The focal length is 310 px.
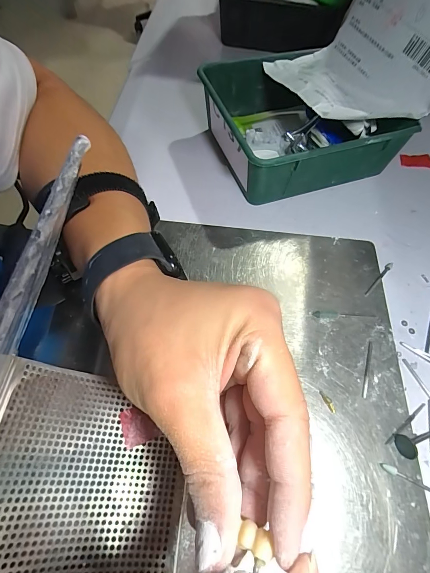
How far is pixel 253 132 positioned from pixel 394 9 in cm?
15.3

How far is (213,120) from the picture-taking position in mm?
339

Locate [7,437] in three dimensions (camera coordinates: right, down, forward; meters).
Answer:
(-0.102, 0.074, 0.156)

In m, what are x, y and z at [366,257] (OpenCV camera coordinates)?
(0.140, -0.027, 0.277)

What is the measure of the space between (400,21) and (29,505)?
1.411ft

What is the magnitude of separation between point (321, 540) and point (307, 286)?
0.169 metres

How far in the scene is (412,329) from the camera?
245 millimetres

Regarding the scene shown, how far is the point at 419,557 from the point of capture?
0.177 metres

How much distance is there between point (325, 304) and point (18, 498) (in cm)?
23.0

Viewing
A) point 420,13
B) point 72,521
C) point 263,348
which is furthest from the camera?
point 420,13

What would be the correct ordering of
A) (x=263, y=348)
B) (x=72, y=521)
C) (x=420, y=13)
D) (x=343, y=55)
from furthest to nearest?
(x=343, y=55) → (x=420, y=13) → (x=72, y=521) → (x=263, y=348)

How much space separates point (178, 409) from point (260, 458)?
42 mm

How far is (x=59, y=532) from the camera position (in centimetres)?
16.0

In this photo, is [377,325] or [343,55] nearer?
[377,325]

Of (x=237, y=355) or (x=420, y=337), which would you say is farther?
(x=420, y=337)

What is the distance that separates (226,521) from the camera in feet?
0.363

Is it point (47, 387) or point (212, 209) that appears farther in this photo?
point (212, 209)

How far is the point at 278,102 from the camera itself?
0.356m

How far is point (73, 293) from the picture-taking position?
0.832 feet

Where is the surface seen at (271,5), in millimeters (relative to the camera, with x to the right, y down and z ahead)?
(78, -385, 410)

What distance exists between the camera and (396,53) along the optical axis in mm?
263

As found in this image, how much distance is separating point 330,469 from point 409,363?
0.332ft

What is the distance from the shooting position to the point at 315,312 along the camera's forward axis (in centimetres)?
24.8
